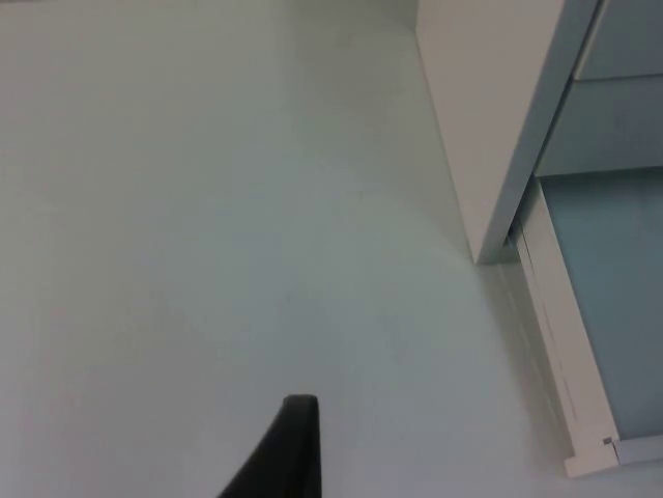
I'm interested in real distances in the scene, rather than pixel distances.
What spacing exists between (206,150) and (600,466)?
361 mm

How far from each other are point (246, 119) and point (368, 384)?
254mm

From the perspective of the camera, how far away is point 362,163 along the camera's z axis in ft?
1.671

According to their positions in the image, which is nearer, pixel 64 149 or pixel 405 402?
pixel 405 402

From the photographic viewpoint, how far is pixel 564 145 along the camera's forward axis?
350mm

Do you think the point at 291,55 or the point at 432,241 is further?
the point at 291,55

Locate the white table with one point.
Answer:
[207,208]

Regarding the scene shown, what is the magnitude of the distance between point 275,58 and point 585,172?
0.979ft

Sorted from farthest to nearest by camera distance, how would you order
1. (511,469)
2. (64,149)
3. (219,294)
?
(64,149) → (219,294) → (511,469)

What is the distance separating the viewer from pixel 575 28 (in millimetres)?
280

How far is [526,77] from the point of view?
12.56 inches

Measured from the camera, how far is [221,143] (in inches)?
20.51

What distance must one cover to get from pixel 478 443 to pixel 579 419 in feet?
0.198

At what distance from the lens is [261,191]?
494mm

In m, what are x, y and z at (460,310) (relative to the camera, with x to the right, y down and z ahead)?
(0.086, 0.034, 0.437)

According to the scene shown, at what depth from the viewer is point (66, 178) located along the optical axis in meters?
0.501

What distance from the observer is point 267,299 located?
1.451 feet

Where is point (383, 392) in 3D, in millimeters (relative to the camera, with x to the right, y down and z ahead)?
(31, 84, 405)
